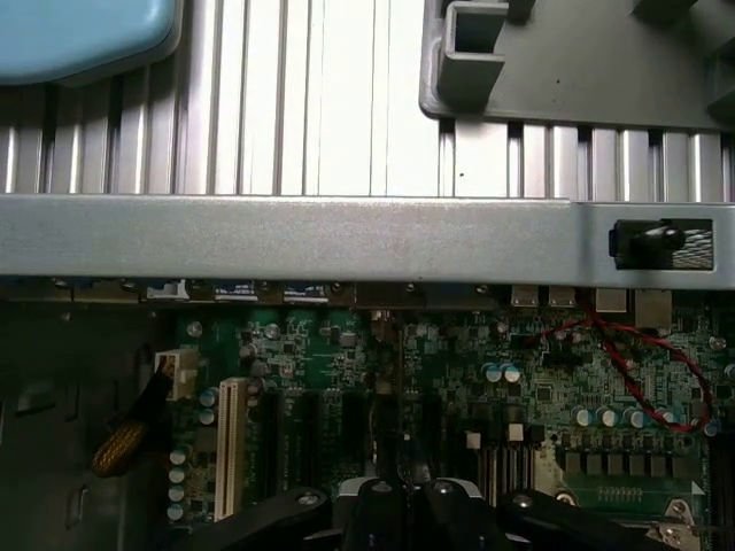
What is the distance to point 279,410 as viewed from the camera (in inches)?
9.05

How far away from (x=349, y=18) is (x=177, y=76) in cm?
10.8

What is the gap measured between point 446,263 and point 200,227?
0.048 meters

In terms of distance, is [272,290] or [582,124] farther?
[582,124]

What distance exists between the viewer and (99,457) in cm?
16.9

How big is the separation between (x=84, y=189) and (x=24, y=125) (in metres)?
0.056

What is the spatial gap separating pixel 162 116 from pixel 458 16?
0.576ft

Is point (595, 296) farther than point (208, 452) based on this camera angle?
No

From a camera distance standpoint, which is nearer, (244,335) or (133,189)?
(244,335)

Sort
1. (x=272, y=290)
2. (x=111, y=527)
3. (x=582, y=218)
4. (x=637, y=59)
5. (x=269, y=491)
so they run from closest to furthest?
(x=582, y=218) < (x=272, y=290) < (x=111, y=527) < (x=269, y=491) < (x=637, y=59)

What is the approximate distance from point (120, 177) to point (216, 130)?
6.3 cm

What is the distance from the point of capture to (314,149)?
26.1cm

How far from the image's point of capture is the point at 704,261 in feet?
0.280

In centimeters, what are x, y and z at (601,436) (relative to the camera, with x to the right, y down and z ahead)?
(11.9, 7.9, 22.7)

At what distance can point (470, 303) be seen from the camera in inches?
4.99

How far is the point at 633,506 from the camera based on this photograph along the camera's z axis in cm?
22.4

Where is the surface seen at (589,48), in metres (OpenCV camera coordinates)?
(0.127, -0.133, 0.255)

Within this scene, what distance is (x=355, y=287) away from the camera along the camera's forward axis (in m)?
0.126

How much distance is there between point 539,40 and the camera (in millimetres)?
256

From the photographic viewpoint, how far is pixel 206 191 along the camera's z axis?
259 millimetres

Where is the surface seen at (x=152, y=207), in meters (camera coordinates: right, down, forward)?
(-0.042, -0.014, 0.088)

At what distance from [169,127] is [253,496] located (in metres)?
0.212

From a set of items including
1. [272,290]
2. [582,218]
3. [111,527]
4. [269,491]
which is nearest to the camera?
[582,218]
